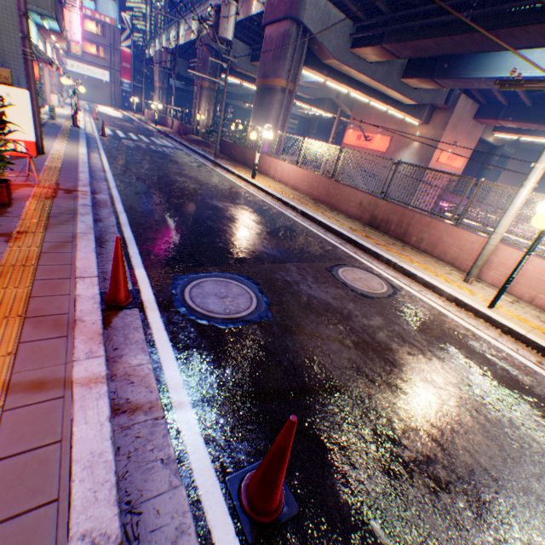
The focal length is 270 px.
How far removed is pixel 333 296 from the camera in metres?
4.82

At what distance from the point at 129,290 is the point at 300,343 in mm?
2305

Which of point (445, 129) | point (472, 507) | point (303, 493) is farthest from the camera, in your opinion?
point (445, 129)

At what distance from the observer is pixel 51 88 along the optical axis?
70.8ft

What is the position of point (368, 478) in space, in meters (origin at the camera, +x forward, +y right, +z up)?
(2.19, 0.77, -1.65)

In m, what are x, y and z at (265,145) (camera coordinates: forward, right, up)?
(18.06, -0.48, 8.44)

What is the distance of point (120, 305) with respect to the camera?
10.6 ft

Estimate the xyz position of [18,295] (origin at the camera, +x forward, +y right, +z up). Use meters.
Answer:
(2.76, -2.58, -0.23)

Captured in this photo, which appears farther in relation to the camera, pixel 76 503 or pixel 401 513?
pixel 401 513

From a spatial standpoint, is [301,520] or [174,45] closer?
[301,520]

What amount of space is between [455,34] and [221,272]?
15.8m

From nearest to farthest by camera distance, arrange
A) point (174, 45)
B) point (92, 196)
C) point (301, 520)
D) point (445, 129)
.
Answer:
point (301, 520), point (92, 196), point (445, 129), point (174, 45)

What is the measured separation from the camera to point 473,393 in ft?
11.2

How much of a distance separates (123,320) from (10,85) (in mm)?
5318

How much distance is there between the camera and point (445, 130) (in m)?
24.7

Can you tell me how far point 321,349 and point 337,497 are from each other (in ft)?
5.29

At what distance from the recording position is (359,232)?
28.1 ft

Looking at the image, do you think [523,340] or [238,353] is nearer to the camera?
[238,353]

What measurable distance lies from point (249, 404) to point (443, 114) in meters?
31.2

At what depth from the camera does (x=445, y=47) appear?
13.4 metres

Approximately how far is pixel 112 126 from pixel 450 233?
2493 cm

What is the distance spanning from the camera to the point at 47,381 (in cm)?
205

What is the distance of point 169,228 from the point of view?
5812mm
